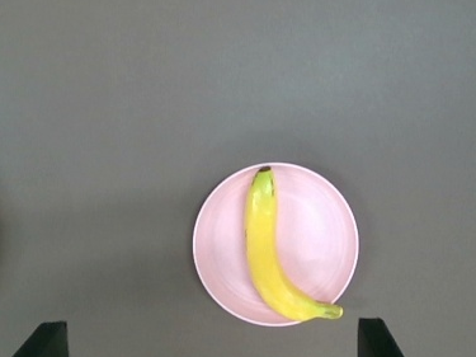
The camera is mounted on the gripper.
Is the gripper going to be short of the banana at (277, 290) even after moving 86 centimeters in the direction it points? No.
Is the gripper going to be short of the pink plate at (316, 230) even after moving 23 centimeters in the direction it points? Yes.
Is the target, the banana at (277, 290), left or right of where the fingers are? Right.
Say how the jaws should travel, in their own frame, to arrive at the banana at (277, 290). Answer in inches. Right: 2.0 inches, down: 6.0 inches, forward: 15.7 inches.
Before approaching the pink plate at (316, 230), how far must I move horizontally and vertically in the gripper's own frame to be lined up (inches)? Right: 4.0 inches, down: 3.5 inches.
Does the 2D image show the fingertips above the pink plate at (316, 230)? No.
